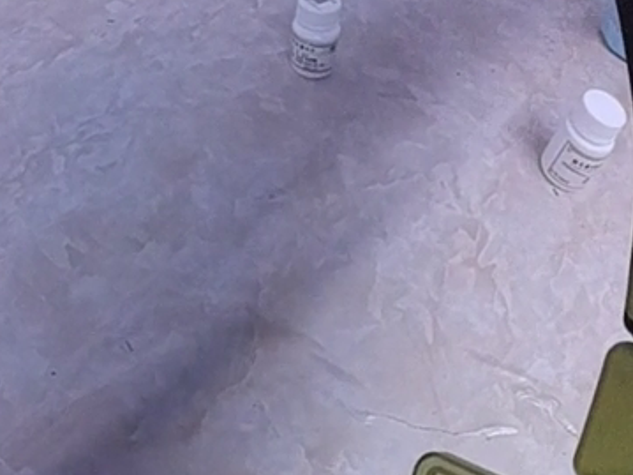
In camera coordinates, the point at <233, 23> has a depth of 400 mm.
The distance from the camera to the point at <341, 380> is 278 mm.
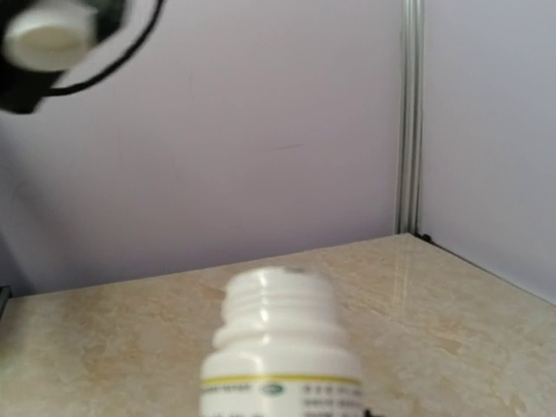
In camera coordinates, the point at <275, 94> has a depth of 724 mm.
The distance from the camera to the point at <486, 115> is 661 mm.
